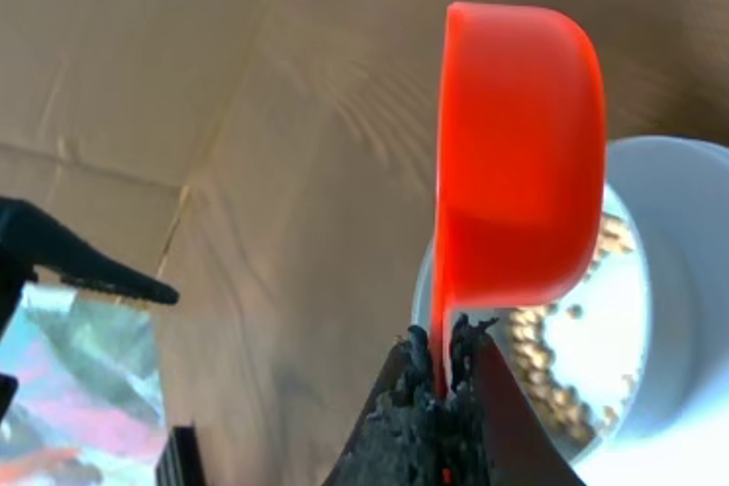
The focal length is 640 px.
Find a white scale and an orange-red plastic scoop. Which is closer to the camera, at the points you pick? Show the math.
White scale: at (726, 443), depth ~ 20.7 cm
Orange-red plastic scoop: at (520, 163), depth ~ 9.8 cm
Comparison: 9.8 < 20.7
Answer: orange-red plastic scoop
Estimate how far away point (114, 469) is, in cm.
111.5
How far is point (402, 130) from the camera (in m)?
0.507
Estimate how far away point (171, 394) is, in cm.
78.0
